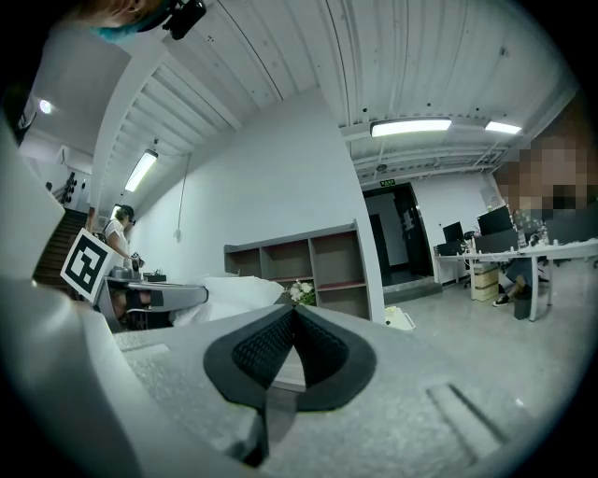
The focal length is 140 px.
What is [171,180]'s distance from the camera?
5.721 feet

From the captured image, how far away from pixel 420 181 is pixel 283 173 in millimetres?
3682

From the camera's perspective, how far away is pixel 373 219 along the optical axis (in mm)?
3649

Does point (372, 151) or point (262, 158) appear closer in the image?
point (262, 158)

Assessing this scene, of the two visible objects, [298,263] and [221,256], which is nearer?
[298,263]

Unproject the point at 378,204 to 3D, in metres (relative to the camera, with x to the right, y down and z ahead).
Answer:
(2.257, -0.919, 3.625)

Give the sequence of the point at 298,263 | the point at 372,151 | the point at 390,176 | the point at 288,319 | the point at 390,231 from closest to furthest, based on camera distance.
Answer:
the point at 288,319 → the point at 298,263 → the point at 372,151 → the point at 390,176 → the point at 390,231

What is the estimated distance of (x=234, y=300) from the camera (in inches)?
7.24

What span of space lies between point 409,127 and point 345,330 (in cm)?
209.7

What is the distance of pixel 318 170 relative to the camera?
911mm

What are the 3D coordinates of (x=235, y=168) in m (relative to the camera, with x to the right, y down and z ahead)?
(-0.592, -0.651, 1.191)

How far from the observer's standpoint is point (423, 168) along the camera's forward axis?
8.179 ft

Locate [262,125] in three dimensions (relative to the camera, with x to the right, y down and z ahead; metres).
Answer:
(-0.372, -1.136, 1.189)

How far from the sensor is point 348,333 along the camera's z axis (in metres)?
0.063

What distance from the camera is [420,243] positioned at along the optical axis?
109.38 inches

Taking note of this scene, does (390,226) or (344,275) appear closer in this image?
(344,275)

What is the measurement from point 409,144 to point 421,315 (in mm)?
2854

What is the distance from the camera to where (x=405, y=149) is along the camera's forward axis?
6.460 ft

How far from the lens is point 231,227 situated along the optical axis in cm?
109.3

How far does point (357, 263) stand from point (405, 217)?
3.524m

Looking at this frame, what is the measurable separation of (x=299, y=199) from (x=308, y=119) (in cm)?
78.4

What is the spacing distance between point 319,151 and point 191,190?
5.044 feet

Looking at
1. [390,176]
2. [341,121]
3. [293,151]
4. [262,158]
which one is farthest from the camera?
[390,176]
